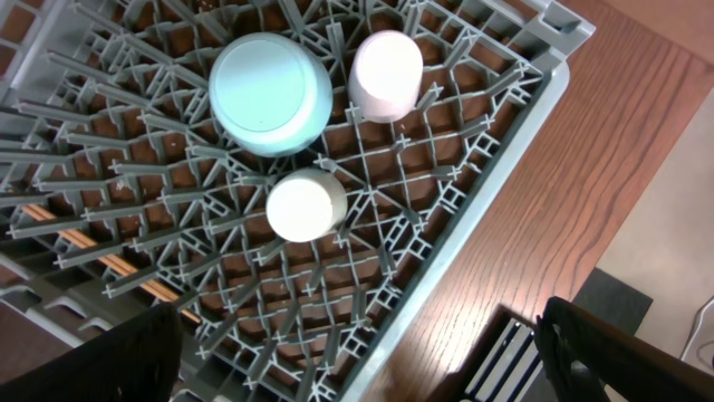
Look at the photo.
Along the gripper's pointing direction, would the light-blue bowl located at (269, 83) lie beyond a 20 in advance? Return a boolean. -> false
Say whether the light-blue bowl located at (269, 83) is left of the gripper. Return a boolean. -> true
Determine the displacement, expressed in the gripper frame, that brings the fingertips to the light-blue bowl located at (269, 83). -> 3.0 in to the left, then 1.2 in up, then 10.3 in forward
